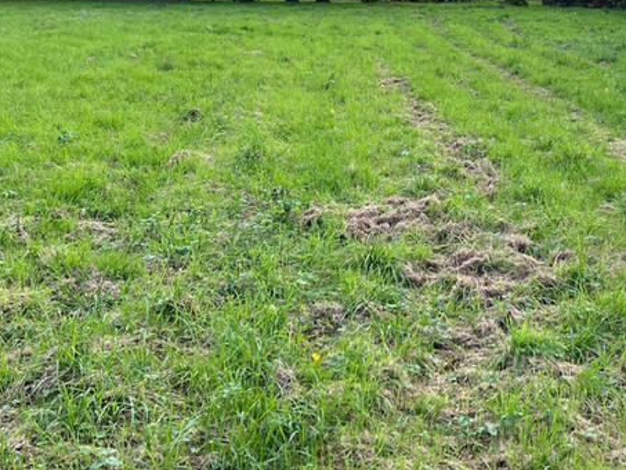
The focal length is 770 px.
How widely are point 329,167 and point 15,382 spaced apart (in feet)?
10.1

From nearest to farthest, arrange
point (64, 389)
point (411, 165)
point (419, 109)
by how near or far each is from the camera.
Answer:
point (64, 389) < point (411, 165) < point (419, 109)

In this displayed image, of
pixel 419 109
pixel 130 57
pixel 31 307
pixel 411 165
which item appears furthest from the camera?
pixel 130 57

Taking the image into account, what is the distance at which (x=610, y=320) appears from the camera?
3506 mm

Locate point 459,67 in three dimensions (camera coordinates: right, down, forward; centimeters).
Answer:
(225, -258, 1161)

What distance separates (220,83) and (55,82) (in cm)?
179

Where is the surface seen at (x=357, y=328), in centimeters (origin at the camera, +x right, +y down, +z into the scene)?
(21, 41, 359)

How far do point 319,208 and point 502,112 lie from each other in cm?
378

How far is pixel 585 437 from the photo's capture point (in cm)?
271

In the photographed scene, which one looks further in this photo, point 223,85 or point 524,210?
point 223,85

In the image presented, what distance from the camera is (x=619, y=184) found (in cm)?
534

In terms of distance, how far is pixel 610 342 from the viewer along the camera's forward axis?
131 inches

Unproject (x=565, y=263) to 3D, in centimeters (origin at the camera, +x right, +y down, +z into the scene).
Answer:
(138, 16, 412)

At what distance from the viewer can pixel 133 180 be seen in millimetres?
5760

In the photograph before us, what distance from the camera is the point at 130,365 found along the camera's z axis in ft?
11.0

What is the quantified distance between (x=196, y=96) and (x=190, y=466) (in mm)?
6521

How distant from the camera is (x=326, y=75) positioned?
10372mm

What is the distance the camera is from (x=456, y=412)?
2.94 m

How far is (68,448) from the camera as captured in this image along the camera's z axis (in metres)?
2.89

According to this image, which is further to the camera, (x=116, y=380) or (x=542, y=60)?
(x=542, y=60)

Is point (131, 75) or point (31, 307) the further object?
point (131, 75)

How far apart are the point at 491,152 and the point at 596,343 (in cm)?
332

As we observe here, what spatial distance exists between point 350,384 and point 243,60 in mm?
9049
